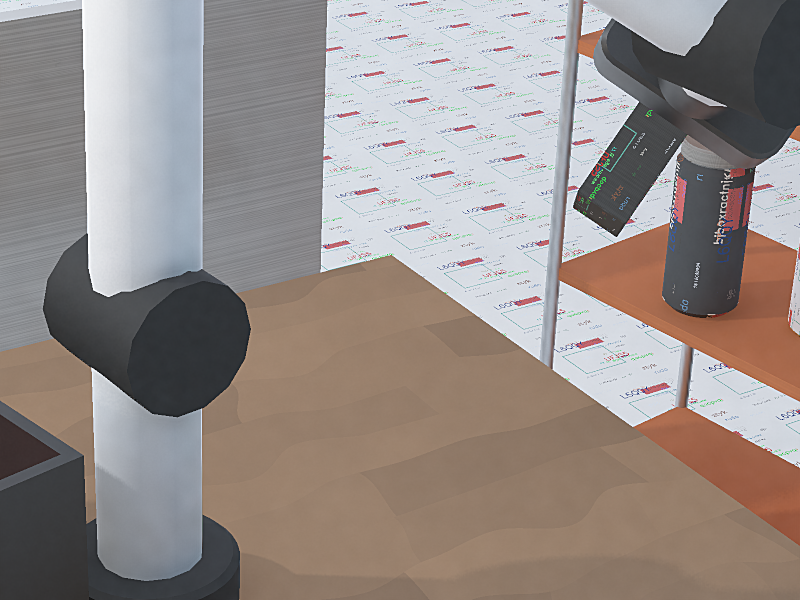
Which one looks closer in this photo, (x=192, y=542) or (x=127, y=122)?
(x=127, y=122)

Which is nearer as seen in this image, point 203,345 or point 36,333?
point 203,345

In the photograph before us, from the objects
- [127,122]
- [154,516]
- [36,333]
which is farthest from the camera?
[36,333]

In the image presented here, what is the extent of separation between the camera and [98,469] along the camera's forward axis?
1176 mm

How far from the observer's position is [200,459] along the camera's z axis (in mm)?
1181

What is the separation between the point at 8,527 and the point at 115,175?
0.191 m

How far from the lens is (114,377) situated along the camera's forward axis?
111.3 centimetres

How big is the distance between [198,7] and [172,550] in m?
0.323

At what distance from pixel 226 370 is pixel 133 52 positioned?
7.68 inches

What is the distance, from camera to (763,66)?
3.394 ft

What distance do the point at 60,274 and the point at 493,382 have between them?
1.427ft

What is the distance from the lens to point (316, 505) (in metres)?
1.332

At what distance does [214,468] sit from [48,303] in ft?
0.839

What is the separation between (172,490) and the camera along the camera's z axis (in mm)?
1167

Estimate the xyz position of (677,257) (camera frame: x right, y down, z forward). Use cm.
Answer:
(23.3, -3.6, 172.5)

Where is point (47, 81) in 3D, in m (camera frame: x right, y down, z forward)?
(-0.270, -0.167, 1.574)

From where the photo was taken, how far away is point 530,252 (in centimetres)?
334.6

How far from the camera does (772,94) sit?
1.048 meters

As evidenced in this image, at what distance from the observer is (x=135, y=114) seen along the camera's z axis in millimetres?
1059

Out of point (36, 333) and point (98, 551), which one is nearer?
point (98, 551)

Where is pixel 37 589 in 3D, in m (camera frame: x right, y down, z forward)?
(-0.187, 0.150, 1.063)

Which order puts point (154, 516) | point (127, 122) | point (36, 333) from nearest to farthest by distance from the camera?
point (127, 122)
point (154, 516)
point (36, 333)

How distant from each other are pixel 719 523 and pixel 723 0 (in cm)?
41.5
